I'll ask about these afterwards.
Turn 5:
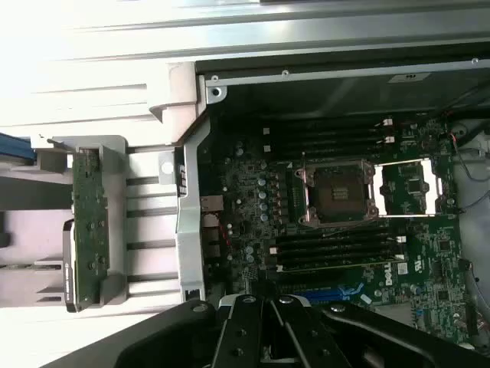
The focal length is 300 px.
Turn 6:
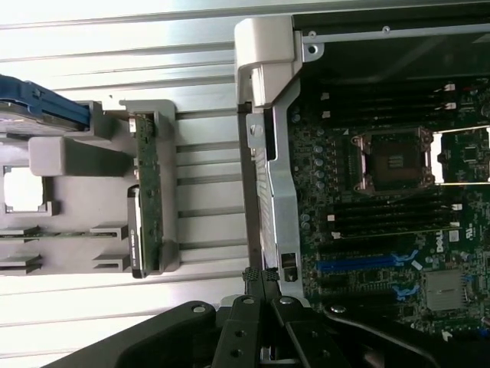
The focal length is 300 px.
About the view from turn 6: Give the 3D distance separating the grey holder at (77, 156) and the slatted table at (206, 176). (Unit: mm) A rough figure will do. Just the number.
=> 155
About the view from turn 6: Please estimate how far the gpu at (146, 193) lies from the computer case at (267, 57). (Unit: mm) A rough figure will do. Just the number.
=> 177
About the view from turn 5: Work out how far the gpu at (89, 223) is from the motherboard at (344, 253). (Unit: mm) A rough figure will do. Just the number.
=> 283
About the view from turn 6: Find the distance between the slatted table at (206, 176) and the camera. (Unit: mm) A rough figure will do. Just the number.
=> 368
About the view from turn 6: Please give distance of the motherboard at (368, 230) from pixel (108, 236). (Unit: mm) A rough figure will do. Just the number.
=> 296
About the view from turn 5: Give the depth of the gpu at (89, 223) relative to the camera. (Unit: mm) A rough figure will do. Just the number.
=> 311
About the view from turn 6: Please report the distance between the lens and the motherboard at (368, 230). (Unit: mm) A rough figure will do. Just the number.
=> 345
